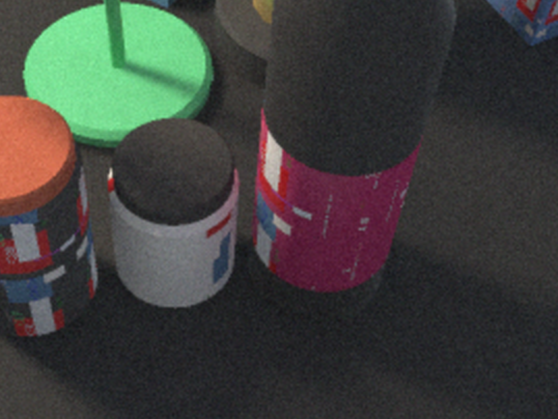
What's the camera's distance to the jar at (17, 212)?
518 mm
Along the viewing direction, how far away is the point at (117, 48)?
718 mm
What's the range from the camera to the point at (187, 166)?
577 mm
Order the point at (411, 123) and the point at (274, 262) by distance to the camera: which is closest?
the point at (411, 123)
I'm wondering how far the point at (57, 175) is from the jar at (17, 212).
28 mm
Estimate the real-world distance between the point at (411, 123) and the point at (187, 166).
142 mm
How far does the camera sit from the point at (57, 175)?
521 mm
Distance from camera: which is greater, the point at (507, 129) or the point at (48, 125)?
the point at (507, 129)
